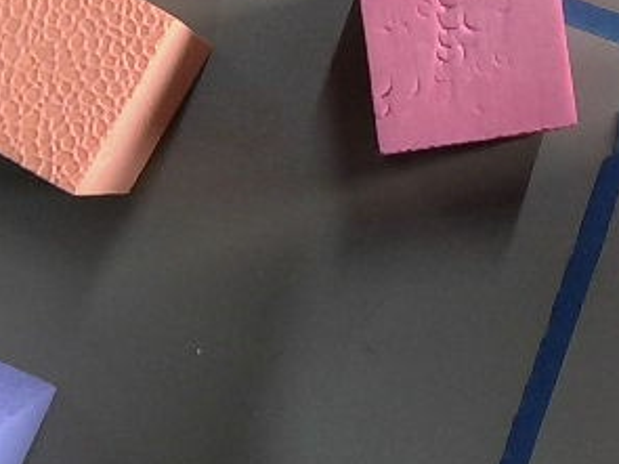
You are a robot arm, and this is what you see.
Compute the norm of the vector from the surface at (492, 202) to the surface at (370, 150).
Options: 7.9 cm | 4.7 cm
4.7 cm
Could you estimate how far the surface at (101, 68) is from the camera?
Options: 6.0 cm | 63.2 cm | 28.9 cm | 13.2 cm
28.9 cm
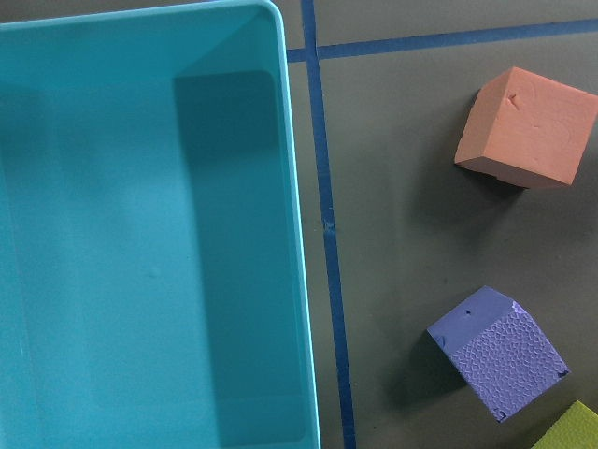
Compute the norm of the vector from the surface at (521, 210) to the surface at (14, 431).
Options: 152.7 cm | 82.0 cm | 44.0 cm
44.0 cm
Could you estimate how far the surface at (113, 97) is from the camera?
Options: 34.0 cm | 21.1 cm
34.0 cm
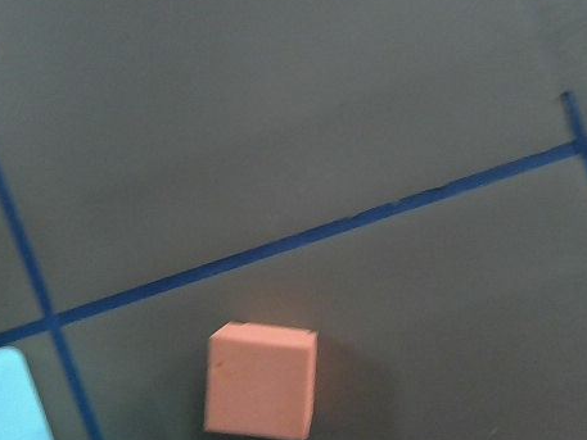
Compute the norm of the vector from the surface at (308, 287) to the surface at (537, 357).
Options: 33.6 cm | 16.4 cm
16.4 cm
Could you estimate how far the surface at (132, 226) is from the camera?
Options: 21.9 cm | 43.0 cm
43.0 cm
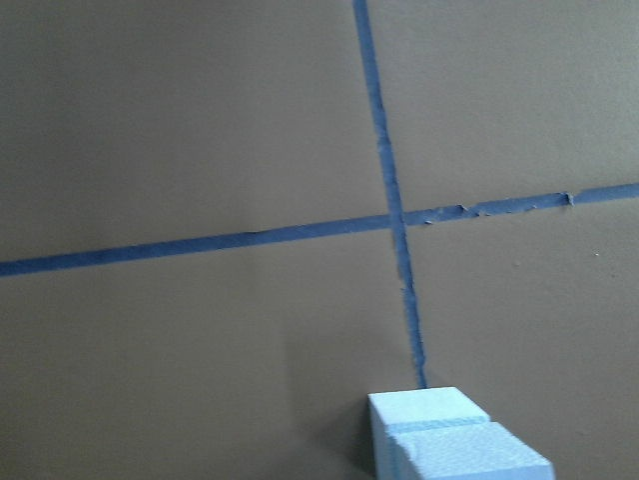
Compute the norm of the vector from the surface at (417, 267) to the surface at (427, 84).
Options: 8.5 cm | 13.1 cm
13.1 cm
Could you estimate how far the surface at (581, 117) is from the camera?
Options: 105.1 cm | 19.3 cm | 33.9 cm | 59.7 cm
33.9 cm
